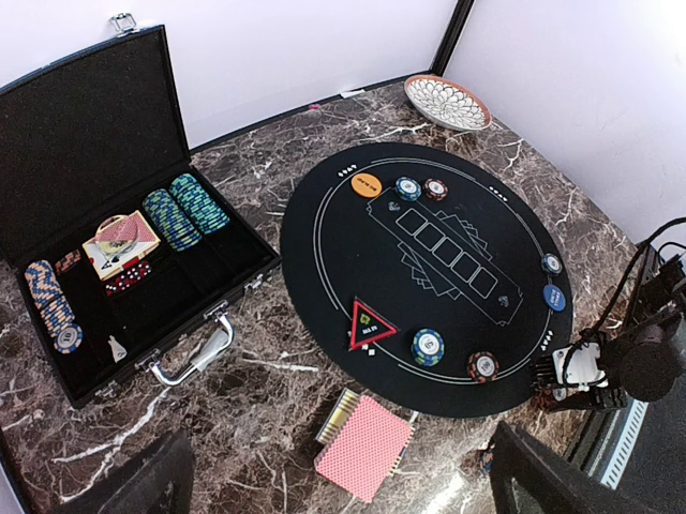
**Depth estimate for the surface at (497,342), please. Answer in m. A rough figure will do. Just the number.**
0.46

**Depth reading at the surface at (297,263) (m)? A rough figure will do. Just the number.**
0.47

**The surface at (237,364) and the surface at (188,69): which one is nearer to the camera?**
surface at (237,364)

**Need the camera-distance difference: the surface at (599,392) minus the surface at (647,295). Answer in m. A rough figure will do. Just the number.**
-0.21

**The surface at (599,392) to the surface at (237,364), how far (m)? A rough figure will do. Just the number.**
0.41

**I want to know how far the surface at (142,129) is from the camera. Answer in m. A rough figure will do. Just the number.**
0.41

